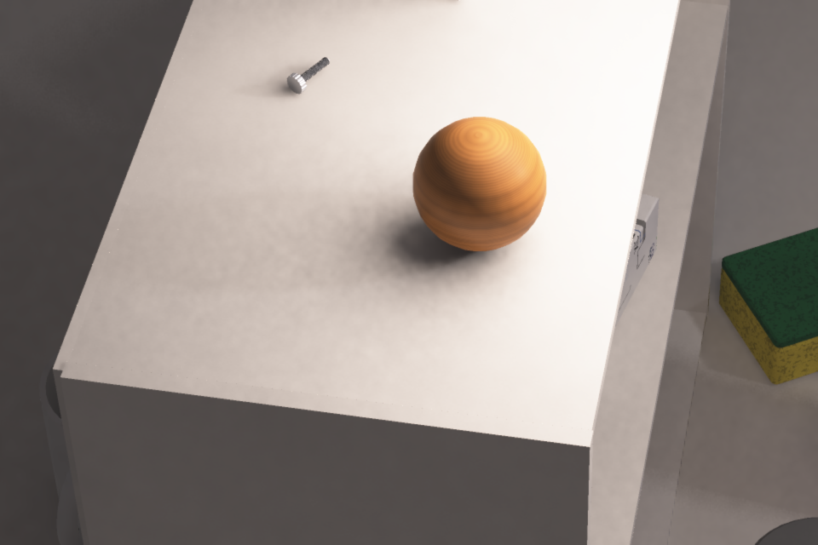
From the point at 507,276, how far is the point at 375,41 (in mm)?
122

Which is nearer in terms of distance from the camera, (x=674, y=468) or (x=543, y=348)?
(x=543, y=348)

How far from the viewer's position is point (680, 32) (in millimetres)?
1293

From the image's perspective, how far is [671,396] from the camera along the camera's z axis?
1.416 meters

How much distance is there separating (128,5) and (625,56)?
2.364 ft

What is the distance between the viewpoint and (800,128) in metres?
1.559

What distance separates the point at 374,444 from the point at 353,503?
0.032 m

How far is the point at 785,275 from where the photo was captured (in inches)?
56.46

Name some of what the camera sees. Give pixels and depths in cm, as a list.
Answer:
- ball [479, 184]: 87.8 cm

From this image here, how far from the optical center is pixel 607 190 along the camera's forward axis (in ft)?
3.039

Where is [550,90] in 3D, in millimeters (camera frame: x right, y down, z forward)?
(48, -62, 961)

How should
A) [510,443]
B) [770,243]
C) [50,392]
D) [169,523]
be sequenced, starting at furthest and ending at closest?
[770,243] > [50,392] > [169,523] > [510,443]

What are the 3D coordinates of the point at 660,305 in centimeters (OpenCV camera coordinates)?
(10.5, 1.4, 117.5)

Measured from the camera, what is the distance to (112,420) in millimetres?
885

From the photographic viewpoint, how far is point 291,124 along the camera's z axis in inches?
37.50

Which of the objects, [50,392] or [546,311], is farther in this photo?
[50,392]

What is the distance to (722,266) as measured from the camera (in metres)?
1.446

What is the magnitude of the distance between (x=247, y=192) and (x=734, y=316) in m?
0.567
